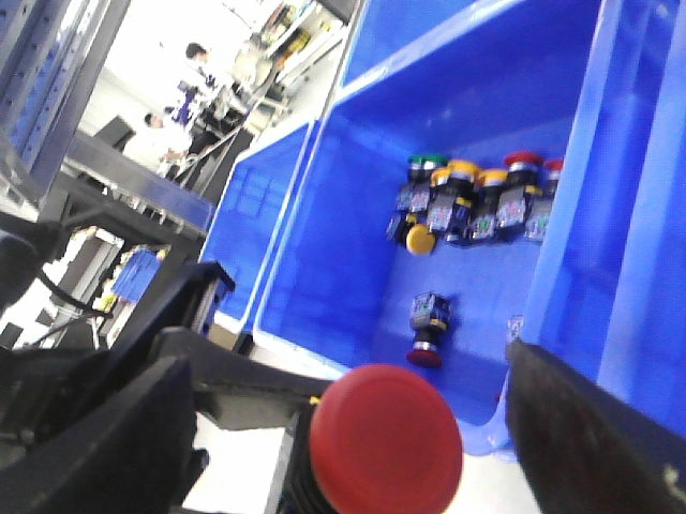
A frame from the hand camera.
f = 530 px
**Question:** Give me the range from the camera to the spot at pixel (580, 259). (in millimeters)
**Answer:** 278 millimeters.

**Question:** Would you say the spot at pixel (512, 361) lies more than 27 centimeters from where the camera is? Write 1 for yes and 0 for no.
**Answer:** 0

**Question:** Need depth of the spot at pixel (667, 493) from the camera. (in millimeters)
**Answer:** 63 millimeters.

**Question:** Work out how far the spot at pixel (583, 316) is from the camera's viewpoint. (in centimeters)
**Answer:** 28.4 centimeters.

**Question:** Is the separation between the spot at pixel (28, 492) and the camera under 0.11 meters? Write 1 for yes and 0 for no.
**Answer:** 1

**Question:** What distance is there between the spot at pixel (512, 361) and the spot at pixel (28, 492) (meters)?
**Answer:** 0.090 meters.

